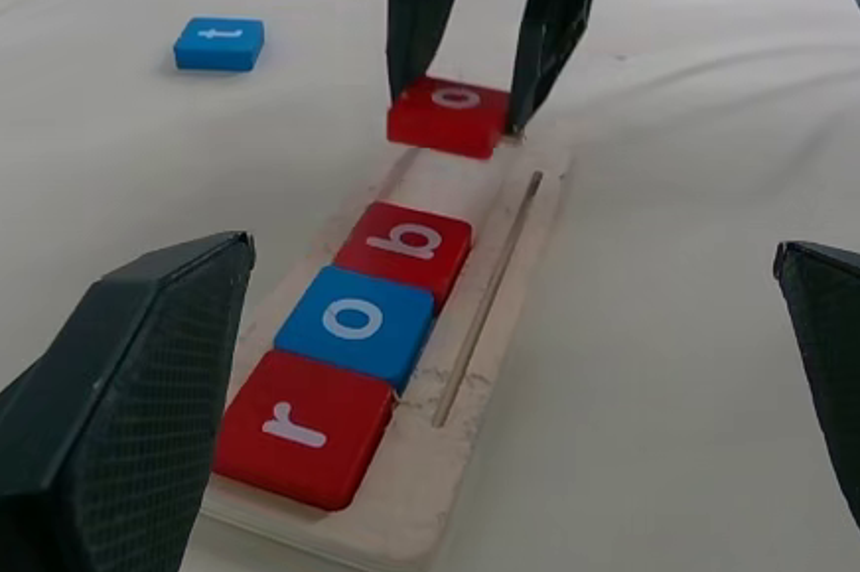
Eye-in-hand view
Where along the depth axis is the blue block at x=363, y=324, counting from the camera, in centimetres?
18.0 cm.
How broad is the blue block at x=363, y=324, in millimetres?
It's about 31 mm across.
